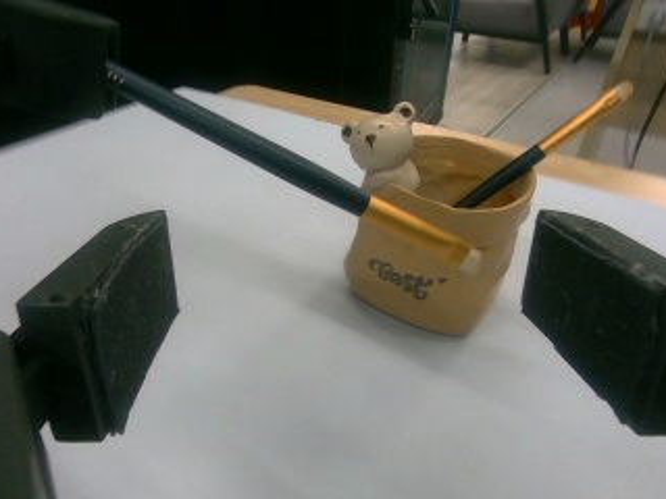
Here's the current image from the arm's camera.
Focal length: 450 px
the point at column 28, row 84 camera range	4 inches
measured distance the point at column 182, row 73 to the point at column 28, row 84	58 inches
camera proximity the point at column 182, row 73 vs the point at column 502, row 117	The point at column 182, row 73
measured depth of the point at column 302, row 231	12 inches
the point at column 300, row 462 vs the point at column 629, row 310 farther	The point at column 300, row 462
